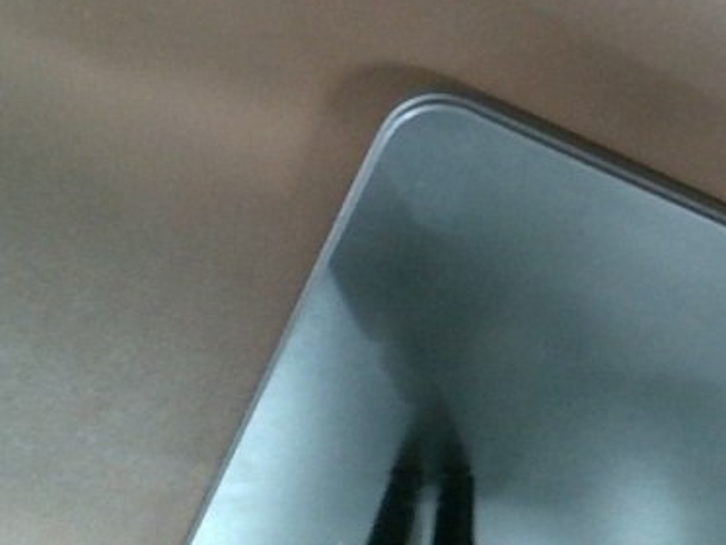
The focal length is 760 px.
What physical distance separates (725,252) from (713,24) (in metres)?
0.042

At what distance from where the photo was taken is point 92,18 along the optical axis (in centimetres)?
11.6

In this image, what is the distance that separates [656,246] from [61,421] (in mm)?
127

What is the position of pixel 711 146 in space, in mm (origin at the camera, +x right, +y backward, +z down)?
(59, -121, -21)

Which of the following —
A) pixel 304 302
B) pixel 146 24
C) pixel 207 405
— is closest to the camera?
pixel 146 24

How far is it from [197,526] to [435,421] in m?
0.066

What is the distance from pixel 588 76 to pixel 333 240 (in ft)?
0.169

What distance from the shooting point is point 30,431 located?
0.564ft

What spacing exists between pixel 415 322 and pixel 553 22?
0.060m

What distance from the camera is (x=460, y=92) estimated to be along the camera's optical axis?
0.119 metres

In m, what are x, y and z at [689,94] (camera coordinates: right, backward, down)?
(0.053, -0.116, -0.029)

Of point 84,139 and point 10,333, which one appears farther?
point 10,333

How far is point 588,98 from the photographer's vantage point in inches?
4.63

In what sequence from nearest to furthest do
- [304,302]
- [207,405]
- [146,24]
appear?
1. [146,24]
2. [304,302]
3. [207,405]

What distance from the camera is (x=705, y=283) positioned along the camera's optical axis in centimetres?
13.3

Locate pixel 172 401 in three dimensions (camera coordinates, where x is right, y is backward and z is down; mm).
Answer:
(-39, -165, 27)

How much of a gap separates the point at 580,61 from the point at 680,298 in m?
0.050

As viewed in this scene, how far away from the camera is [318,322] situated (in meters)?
0.144

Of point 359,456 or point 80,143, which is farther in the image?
point 359,456

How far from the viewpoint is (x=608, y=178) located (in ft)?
0.399

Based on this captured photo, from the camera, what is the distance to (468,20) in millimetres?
112

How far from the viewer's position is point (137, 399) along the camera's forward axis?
165mm
